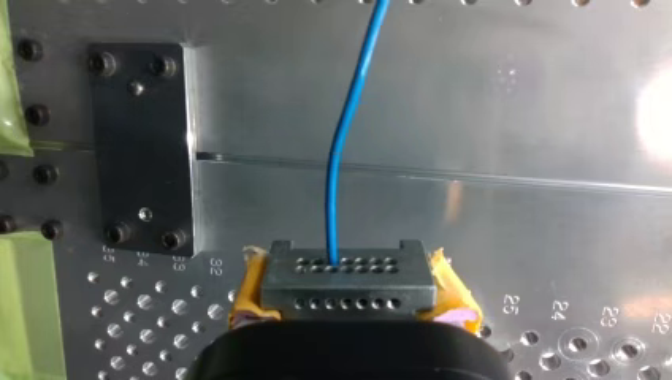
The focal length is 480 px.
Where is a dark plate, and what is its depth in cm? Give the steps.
Pixel: (143, 146)
Endpoints: (134, 43), (149, 250)
Apparent size = √((149 − 134)² + (250 − 43)²) = 208 px
Actual size ≈ 9.7 cm
Depth = focal length × actual size ÷ apparent size = 480 × 9.7 ÷ 208 = 22.4 cm
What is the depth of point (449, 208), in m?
0.206
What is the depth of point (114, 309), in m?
0.258
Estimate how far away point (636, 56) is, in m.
0.176
